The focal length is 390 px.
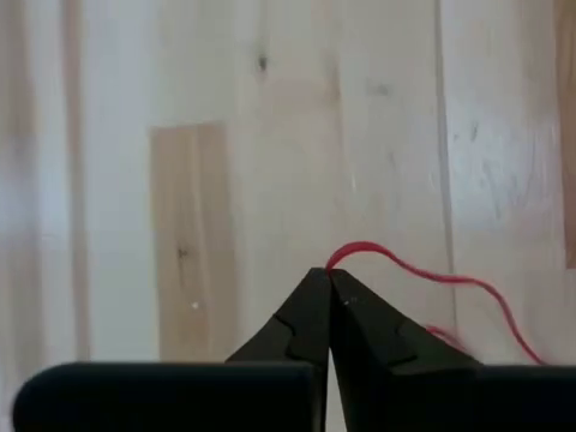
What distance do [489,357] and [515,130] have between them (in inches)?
3.70

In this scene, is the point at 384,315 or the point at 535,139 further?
the point at 535,139

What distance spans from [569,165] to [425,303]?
0.080m

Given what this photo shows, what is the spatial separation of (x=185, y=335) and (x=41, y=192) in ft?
0.329

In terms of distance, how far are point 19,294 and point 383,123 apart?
19.3cm

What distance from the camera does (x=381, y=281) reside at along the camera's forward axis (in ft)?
0.544

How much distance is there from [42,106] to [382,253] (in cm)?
17.7

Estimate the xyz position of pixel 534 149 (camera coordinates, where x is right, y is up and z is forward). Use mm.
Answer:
(100, 27, 156)

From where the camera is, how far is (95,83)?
0.613 feet

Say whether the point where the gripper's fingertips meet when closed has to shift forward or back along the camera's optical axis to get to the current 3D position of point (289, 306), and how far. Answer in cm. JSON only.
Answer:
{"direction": "back", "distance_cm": 3.0}

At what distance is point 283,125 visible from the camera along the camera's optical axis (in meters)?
0.172

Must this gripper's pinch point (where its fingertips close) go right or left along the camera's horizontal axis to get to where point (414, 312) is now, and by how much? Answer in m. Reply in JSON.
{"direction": "right", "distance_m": 0.042}

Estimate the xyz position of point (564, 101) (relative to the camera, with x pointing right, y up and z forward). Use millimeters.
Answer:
(111, 46, 154)

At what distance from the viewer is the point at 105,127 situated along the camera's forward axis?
0.186m

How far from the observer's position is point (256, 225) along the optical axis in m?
0.174

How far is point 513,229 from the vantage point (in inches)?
6.19

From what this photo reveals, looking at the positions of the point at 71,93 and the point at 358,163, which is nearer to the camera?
the point at 358,163

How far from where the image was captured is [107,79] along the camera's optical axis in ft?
0.609

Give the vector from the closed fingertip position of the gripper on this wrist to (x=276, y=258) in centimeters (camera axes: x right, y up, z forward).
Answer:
(-1.7, 0.0, 6.4)

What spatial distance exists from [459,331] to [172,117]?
6.21 inches

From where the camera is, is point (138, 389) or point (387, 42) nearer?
point (138, 389)

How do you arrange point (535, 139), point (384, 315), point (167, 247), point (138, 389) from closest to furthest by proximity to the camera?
point (138, 389)
point (384, 315)
point (535, 139)
point (167, 247)

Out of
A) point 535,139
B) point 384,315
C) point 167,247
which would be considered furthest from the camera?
point 167,247

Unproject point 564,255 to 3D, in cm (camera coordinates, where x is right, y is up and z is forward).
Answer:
(11.2, -1.6, 15.4)

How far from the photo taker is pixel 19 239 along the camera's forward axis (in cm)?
19.3

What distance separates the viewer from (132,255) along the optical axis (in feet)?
0.603

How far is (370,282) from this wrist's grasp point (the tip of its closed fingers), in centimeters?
6.3
